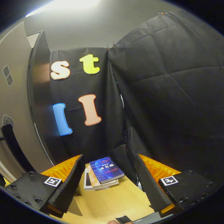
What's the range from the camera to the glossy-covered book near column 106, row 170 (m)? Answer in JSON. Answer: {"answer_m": 0.551}
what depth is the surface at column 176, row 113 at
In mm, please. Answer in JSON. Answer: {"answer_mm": 473}
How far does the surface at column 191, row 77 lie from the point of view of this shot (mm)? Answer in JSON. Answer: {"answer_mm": 347}
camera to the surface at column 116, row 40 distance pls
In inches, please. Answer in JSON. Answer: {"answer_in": 39.8}
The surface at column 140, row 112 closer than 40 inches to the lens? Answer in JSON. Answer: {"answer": true}
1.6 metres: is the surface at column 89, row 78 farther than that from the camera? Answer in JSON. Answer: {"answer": false}
